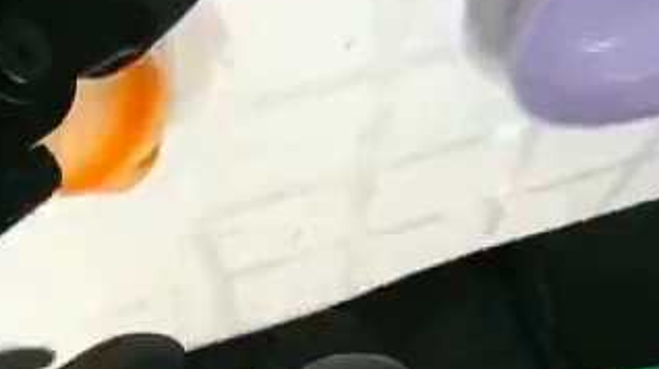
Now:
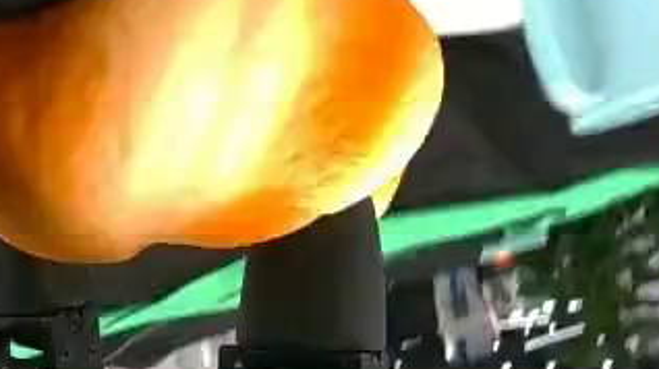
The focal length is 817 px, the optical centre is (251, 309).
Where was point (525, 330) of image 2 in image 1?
out of view
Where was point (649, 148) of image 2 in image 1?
out of view
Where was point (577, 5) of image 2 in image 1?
out of view
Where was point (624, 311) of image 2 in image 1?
out of view
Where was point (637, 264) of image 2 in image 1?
out of view
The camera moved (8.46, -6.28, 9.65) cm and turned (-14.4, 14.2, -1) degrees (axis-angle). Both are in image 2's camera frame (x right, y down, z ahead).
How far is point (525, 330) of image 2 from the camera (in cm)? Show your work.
Match in image 1: out of view, so can't triangulate
Estimated depth ~ 398.4 cm
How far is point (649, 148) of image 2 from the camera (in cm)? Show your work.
Match in image 1: out of view, so can't triangulate
Estimated depth ~ 85.4 cm
